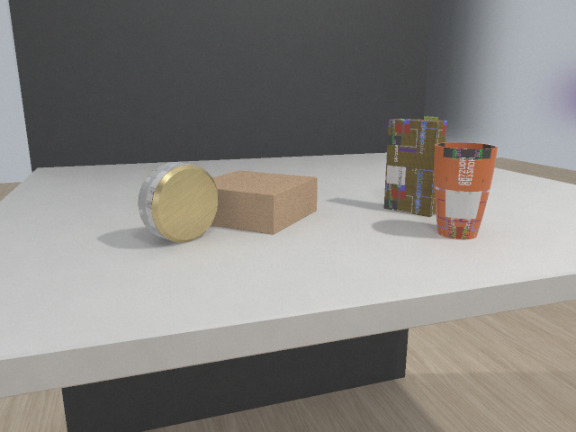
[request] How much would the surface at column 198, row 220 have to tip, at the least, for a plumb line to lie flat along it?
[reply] 0 degrees
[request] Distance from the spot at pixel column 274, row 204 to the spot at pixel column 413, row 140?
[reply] 0.212 metres
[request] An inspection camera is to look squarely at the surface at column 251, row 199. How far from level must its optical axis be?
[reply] 0 degrees
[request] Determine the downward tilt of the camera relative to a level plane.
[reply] 15 degrees
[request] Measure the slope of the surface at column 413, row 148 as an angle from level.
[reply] 90 degrees
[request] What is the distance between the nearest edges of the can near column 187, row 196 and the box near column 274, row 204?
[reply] 0.016 metres
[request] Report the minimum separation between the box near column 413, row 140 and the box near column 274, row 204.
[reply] 0.096 metres
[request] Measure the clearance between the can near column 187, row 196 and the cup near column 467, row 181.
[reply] 0.245 metres
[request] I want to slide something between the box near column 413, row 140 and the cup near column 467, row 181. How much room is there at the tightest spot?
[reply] 0.043 metres
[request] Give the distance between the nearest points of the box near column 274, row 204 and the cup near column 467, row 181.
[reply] 0.159 metres
